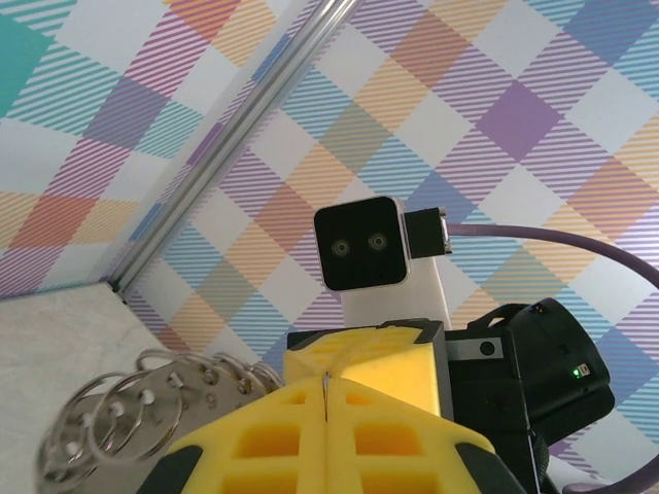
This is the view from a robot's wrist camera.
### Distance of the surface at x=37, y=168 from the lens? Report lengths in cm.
45.0 centimeters from the camera.

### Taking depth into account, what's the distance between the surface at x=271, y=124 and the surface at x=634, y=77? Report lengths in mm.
Approximately 544 millimeters.

